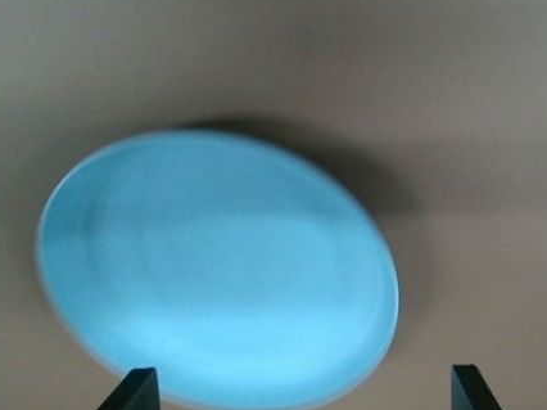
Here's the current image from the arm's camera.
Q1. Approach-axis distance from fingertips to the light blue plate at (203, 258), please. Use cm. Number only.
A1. 12.5

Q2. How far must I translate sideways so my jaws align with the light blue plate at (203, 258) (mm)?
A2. left 67

